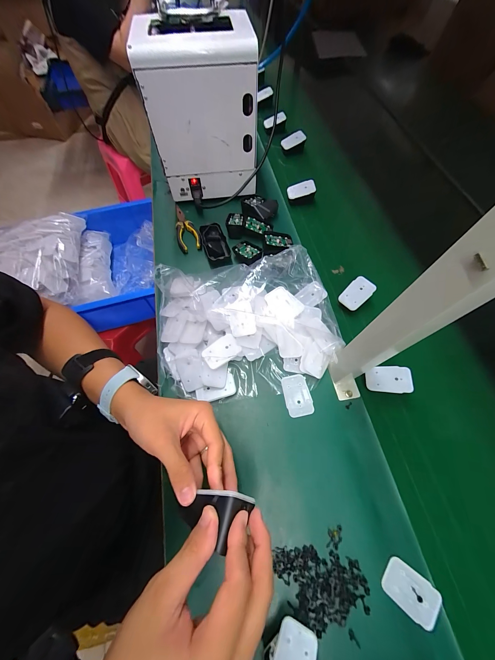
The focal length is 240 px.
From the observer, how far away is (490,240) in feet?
0.491

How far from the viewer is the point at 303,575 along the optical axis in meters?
0.312

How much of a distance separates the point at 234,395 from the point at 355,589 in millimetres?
293

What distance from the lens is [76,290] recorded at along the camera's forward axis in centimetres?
65.0

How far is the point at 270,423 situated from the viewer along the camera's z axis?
39.6 centimetres

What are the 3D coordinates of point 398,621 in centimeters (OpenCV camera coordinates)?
(18.6, 36.0, 29.4)

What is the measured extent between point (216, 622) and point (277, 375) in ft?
0.996

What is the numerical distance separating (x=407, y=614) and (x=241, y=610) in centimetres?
30.0

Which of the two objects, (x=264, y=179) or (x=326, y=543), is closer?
(x=326, y=543)

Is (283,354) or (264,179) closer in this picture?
(283,354)

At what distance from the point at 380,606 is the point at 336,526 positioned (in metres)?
0.090

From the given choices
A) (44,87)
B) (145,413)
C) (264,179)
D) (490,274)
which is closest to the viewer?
(490,274)

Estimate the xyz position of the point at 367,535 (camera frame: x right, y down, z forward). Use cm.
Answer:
(16.6, 28.5, 32.9)

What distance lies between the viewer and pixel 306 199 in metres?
0.609

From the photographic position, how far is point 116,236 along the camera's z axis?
87.6 cm

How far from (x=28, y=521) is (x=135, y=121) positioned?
1337 millimetres

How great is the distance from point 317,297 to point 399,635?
0.473 m

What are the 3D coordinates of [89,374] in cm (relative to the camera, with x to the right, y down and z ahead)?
(-20.1, 5.6, 30.2)

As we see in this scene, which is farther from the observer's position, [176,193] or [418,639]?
[176,193]

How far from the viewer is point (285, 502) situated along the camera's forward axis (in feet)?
1.159

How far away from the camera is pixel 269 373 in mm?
430

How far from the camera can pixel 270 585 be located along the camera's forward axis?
182 millimetres

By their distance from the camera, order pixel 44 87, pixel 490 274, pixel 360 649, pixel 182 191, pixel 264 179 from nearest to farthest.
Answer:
pixel 490 274 < pixel 360 649 < pixel 182 191 < pixel 264 179 < pixel 44 87
